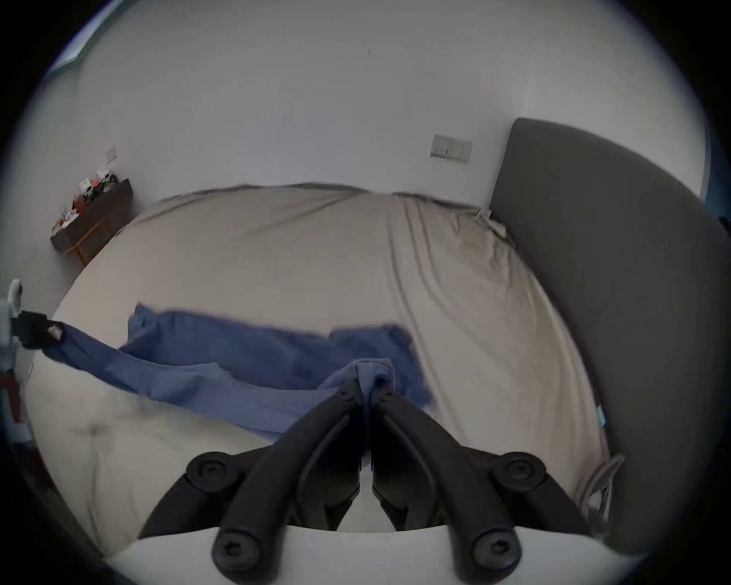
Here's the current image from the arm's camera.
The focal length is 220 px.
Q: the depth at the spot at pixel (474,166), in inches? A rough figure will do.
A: approximately 31 in
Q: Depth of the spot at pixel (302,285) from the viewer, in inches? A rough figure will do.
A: approximately 18 in
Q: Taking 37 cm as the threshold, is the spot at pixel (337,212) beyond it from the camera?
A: yes
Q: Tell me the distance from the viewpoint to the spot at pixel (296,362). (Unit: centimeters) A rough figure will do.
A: approximately 33 cm
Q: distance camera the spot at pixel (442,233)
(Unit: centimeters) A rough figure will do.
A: approximately 69 cm
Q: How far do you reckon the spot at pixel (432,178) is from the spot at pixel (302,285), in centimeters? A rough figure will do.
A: approximately 79 cm
